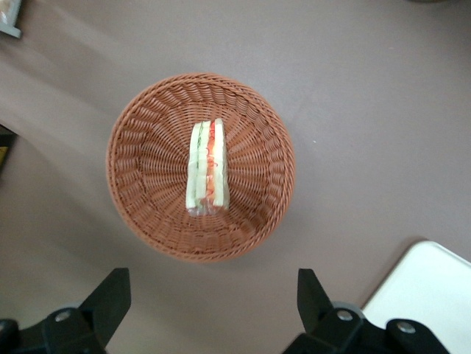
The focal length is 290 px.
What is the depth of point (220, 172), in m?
0.392
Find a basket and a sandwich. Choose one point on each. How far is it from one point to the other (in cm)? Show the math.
Basket: pixel (140, 184), depth ~ 48.8 cm
Sandwich: pixel (207, 167), depth ~ 39.1 cm
Gap across the image ~ 12.9 cm
Depth gap = 48.8 - 39.1 = 9.7 cm
Straight-line distance = sqrt(gap across the image**2 + depth gap**2) = sqrt(12.9**2 + 9.7**2) = 16.1 cm
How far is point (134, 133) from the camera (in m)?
0.457
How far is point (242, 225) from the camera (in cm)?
48.9
